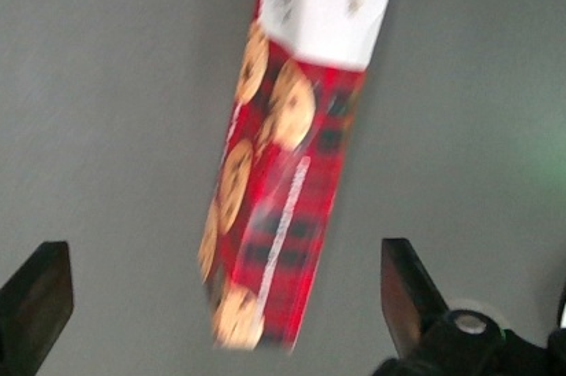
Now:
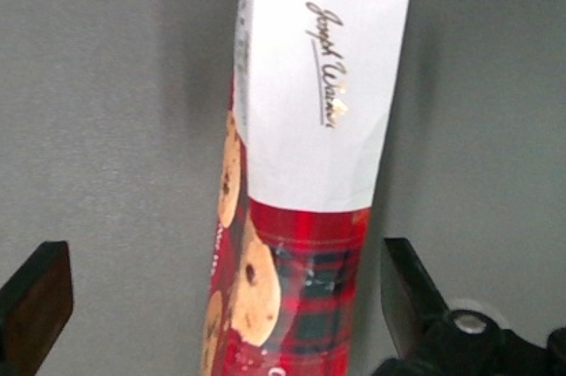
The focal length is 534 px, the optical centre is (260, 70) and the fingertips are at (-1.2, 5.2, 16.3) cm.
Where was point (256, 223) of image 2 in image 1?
[304, 67]
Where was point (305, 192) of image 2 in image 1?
[334, 52]
